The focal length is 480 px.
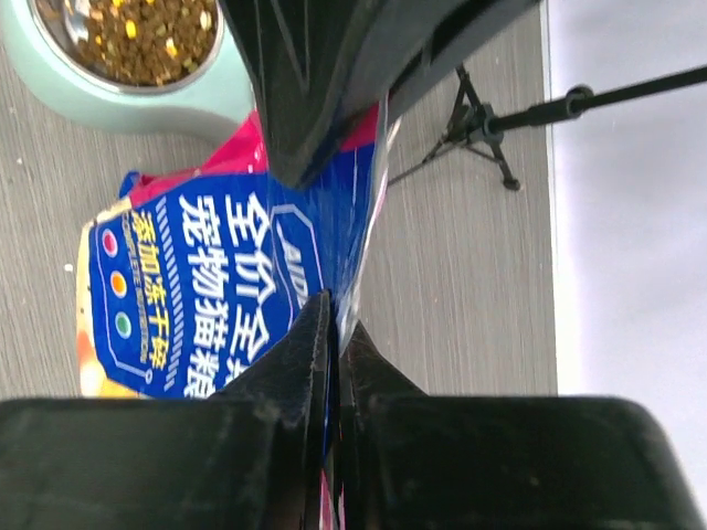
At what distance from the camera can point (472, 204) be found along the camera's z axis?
1.727 feet

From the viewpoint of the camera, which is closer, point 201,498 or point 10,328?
point 201,498

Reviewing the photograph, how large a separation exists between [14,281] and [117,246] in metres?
0.18

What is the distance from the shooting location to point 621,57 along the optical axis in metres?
0.51

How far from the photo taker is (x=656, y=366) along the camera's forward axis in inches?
20.74

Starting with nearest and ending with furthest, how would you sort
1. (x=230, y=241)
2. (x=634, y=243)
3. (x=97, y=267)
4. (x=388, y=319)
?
1. (x=230, y=241)
2. (x=97, y=267)
3. (x=388, y=319)
4. (x=634, y=243)

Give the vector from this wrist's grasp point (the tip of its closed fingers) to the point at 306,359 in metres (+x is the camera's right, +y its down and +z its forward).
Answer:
(-0.005, 0.003, -0.048)

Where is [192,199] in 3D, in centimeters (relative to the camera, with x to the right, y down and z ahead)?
(-6.2, -2.5, 18.4)

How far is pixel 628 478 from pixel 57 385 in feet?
1.33

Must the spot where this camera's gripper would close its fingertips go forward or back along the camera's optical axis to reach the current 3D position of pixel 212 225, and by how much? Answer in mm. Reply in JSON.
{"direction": "forward", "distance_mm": 30}

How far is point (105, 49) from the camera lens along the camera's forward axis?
1.080 feet

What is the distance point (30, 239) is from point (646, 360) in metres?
0.61

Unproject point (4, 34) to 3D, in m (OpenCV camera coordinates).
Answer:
(-0.232, -0.153, 0.311)

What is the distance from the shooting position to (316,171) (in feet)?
0.40

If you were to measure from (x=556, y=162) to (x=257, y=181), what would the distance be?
51.4cm

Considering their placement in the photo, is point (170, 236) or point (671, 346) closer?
point (170, 236)

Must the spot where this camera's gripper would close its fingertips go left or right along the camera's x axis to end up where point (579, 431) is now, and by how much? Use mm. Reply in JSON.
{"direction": "right", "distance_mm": 21}

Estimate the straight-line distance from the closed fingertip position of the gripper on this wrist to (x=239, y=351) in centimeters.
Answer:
5.0

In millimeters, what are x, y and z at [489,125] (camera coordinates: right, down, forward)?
(123, -126, 432)

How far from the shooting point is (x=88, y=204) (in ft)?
1.16

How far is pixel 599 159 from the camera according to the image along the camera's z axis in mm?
549

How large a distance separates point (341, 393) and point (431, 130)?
44.7 centimetres

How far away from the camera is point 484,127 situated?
429 mm

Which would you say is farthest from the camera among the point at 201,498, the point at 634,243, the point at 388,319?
the point at 634,243

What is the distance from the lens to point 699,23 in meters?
0.45

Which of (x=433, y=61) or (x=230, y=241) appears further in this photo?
(x=230, y=241)

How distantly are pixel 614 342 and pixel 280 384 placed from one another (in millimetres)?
579
